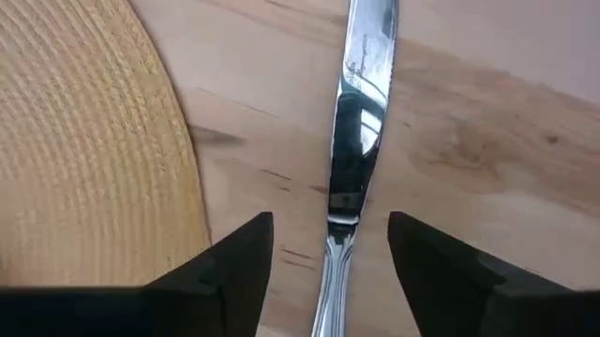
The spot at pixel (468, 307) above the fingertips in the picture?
no
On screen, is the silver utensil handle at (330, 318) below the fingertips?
yes
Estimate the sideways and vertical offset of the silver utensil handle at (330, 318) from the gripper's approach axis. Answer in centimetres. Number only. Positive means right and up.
(0.2, -5.3)
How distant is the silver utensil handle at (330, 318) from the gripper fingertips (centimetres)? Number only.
5.3
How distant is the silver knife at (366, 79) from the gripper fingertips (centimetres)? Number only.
5.6
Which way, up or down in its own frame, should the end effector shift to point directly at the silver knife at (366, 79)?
up
